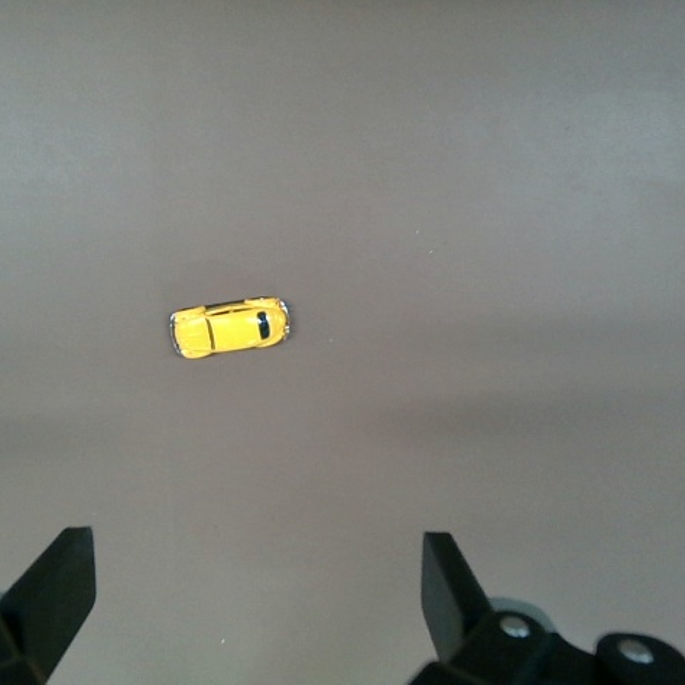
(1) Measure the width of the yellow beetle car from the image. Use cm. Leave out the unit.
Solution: 4.4
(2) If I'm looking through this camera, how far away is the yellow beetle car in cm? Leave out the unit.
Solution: 51.4
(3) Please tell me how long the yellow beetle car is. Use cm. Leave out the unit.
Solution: 10.9
